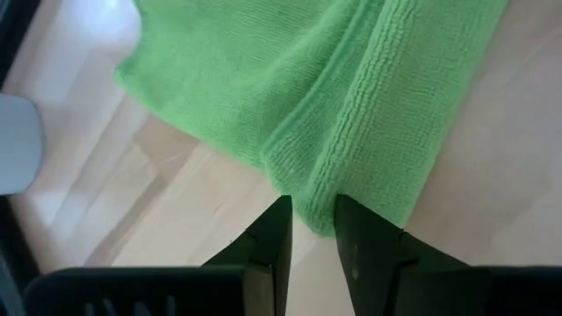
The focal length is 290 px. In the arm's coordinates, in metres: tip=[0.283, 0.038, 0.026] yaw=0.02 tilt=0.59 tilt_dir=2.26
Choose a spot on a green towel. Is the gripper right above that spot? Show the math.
Green towel: pixel (301, 69)
Where the gripper would land: (309, 211)
Error right in the picture ≈ -0.010 m
Error up in the picture ≈ 0.066 m
Picture right, in the arm's axes = (cos(yaw), sin(yaw)) = (cos(0.02), sin(0.02)) = (1.000, 0.020)
Picture up, in the arm's axes = (-sin(yaw), cos(yaw)) = (-0.020, 1.000)
Move = error right · picture right + error up · picture up = -0.010 · (1.000, 0.020) + 0.066 · (-0.020, 1.000) = (-0.011, 0.066) m
Target = tip + move = (0.283, 0.038) + (-0.011, 0.066) = (0.272, 0.104) m
Length of the move = √((-0.011)² + 0.066²) = 0.067 m
Lined up (within 0.02 m)? 0.067 ≥ 0.02, so no
